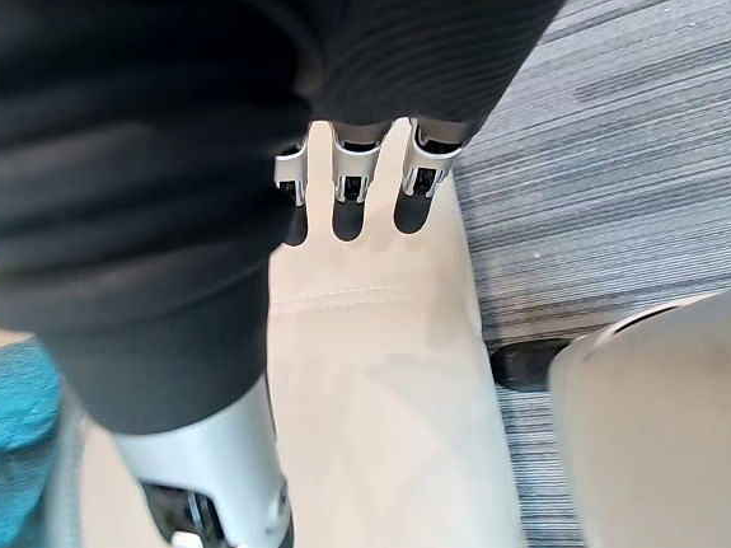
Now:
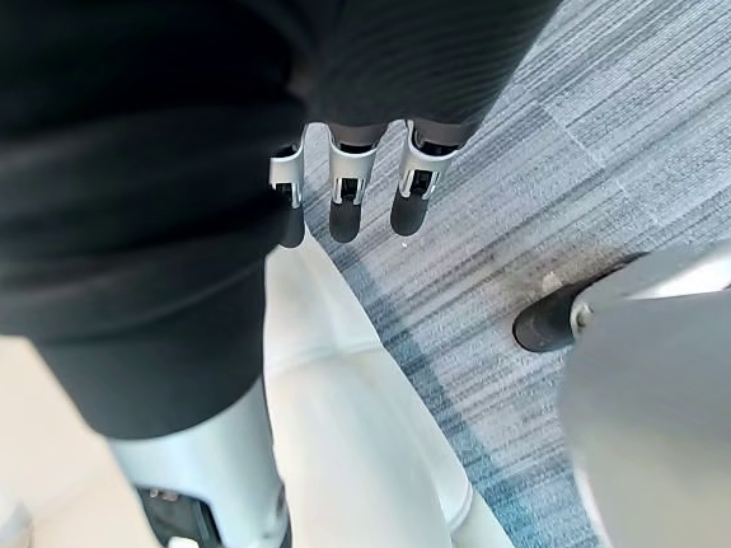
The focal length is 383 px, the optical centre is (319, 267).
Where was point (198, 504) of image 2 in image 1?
on the gripper
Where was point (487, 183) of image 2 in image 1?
[635, 234]
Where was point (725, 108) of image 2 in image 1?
out of view
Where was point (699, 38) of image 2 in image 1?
out of view
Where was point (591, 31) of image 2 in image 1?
out of view
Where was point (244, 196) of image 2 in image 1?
on the gripper
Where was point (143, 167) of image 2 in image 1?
on the gripper
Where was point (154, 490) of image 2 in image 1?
on the gripper
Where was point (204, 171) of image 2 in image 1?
on the gripper
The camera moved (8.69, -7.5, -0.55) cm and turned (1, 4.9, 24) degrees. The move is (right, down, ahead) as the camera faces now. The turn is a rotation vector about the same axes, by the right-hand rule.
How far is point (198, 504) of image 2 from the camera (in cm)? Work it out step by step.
Same point in image 1: it moves with the camera, so can't triangulate
Depth ~ 7.0 cm
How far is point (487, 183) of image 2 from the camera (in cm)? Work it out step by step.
Same point in image 1: (635, 234)
Lens distortion: small
Corrected for the turn = (635, 234) rotated by (-1, -4.9, -24) degrees = (547, 131)
Parallax in x = 547 - 487 = 60 px
Pixels from centre = 547 - 319 = 228 px
Depth = (focal length * move right - pixels from centre * move ahead) / parallax = (383 * 8.69 - 228 * (-0.55)) / 60 = (3328.27 - (-125.4)) / 60 = 3453.67 / 60 = 57.6 cm
